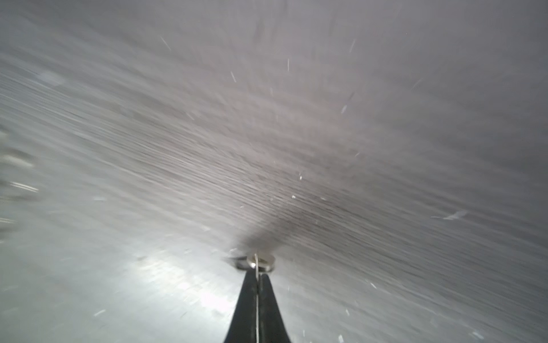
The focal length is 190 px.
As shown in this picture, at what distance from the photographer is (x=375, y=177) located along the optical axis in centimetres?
13.9

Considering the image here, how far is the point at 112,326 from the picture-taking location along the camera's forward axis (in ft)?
0.493

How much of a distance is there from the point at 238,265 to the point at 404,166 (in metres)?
0.139

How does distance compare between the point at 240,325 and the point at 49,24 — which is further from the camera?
the point at 49,24

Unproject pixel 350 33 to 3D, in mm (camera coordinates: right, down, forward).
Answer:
(69, -102, 149)

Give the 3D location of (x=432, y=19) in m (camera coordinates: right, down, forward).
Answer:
(0.128, -0.108, 0.143)

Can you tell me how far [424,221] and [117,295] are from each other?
23.7 cm

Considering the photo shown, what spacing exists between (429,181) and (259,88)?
0.140m

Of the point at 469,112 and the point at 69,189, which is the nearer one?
the point at 469,112

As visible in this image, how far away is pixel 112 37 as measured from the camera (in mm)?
169

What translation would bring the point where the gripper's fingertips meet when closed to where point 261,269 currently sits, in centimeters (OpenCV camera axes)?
(0.1, 1.7, 4.8)

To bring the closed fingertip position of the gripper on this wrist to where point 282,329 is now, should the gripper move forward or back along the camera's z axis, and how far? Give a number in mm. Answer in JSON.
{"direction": "back", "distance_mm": 34}

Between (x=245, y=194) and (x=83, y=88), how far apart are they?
169 millimetres

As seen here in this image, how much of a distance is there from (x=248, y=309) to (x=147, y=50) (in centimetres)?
19.8

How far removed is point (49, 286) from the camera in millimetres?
158

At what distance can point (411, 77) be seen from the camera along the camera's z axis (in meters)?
0.142

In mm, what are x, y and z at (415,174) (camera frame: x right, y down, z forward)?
(110, 1, 137)

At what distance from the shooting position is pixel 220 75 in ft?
0.514

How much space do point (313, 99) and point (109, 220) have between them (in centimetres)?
18.7

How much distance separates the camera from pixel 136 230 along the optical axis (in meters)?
0.154

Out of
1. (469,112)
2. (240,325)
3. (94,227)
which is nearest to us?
(240,325)

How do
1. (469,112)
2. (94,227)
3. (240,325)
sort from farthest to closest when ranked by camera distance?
(94,227)
(469,112)
(240,325)

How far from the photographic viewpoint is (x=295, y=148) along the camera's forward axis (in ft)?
0.480

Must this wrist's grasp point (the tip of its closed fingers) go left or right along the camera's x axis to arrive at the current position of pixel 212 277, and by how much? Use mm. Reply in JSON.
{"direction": "left", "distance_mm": 37}

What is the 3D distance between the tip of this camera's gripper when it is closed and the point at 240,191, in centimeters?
6.7

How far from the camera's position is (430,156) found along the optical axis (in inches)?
5.38
